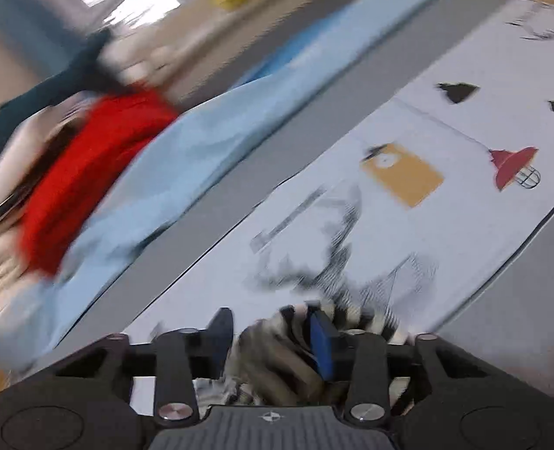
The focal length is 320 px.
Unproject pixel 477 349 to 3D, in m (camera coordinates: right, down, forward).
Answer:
(0.179, 0.107, 0.234)

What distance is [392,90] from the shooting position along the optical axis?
0.493 metres

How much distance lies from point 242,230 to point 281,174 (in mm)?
113

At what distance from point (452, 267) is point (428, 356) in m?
0.255

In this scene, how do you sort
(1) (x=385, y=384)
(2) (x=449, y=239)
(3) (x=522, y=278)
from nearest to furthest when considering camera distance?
(1) (x=385, y=384) → (3) (x=522, y=278) → (2) (x=449, y=239)

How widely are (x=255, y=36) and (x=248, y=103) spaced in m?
0.606

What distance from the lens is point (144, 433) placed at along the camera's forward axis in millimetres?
48

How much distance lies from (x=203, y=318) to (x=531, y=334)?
16.60 inches

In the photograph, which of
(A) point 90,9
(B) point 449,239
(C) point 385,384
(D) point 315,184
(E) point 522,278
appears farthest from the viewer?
(A) point 90,9

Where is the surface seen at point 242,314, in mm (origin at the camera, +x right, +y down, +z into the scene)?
(-45, 118, 419)

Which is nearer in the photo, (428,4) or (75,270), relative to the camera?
(428,4)

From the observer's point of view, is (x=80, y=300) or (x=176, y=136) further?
(x=80, y=300)

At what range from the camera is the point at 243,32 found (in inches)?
41.45

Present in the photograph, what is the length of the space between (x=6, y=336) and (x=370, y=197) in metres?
1.070

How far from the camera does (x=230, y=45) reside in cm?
106.9

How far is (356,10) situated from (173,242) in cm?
75.5

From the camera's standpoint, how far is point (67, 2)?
1.344 metres

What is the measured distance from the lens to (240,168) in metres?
0.627

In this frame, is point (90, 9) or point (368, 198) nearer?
point (368, 198)

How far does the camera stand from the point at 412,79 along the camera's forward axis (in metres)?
0.481

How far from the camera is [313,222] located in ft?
1.433

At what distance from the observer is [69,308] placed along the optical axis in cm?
75.2

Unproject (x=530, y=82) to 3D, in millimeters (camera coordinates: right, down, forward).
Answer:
(363, -211, 329)
